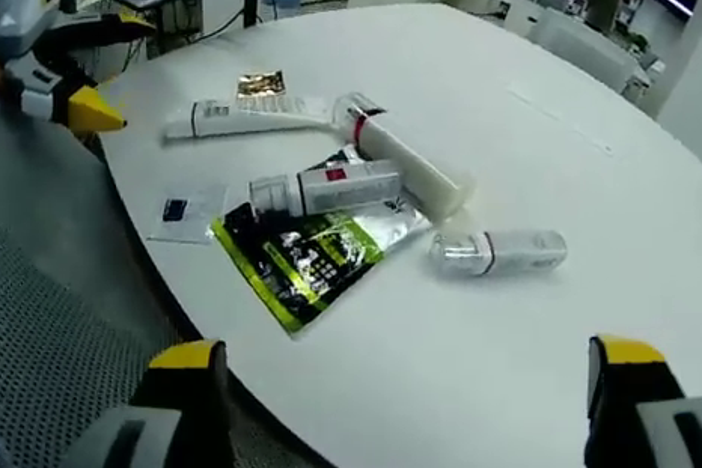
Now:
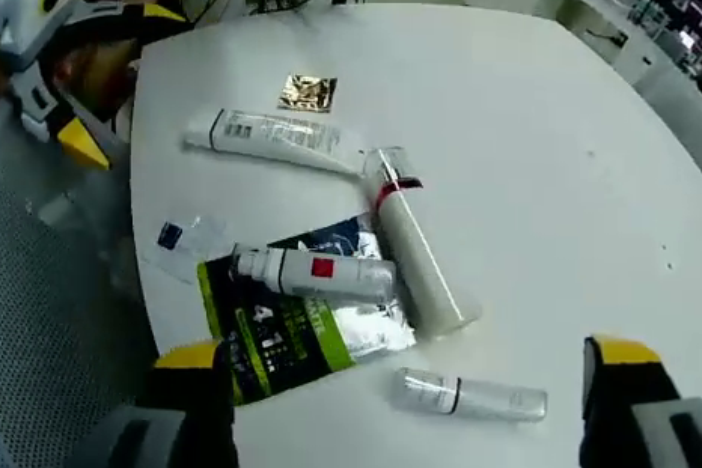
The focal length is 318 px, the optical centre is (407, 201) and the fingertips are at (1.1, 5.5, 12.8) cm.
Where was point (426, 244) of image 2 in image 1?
[410, 144]
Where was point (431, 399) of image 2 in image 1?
[471, 259]
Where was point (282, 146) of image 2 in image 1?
[258, 117]
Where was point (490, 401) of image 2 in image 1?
[520, 247]
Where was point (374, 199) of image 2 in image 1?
[351, 136]
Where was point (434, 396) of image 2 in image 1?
[473, 255]
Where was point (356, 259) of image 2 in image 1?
[360, 164]
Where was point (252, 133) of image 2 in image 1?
[230, 111]
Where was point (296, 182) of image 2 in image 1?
[276, 142]
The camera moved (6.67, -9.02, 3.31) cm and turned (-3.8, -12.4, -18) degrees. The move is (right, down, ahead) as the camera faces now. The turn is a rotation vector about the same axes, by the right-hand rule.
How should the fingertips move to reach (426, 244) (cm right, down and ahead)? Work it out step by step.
Same point in image 1: (410, 144)
Lens distortion: small
Corrected for the turn = (410, 144) rotated by (3.8, 12.4, 18) degrees = (501, 135)
Shift in y = 135 - 244 = -109 px
Pixels from centre = 135 - 201 = -66 px
Depth = (focal length × move down - pixels from centre × move ahead) / shift = (318 × (-9.02) - (-66) × 3.31) / (-109) = (-2868.36 - (-218.46)) / (-109) = -2649.9 / (-109) = 24.3 cm
Right of the camera = (x - centre x) × depth / focal length = (426 - 407) × 24.3 / 318 = 1.5 cm
Down from the camera = (y - centre y) × depth / focal length = (244 - 201) × 24.3 / 318 = 3.3 cm
From the fingertips = (right, down, depth) - fingertips = (1.5, 3.3, 24.3) - (1.1, 5.5, 12.8) = (0.4, -2.2, 11.5) cm
Is that point where the fingertips would close? no
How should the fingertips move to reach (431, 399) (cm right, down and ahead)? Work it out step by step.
Same point in image 1: (471, 259)
Lens distortion: too large to triangulate
Estimated depth ≈ 18.8 cm
Right of the camera ≈ 1.6 cm
Down from the camera ≈ 13.7 cm
From the fingertips = (right, down, depth) - fingertips = (1.6, 13.7, 18.8) - (1.1, 5.5, 12.8) = (0.5, 8.2, 6.0) cm
Is that point where the fingertips would close? no
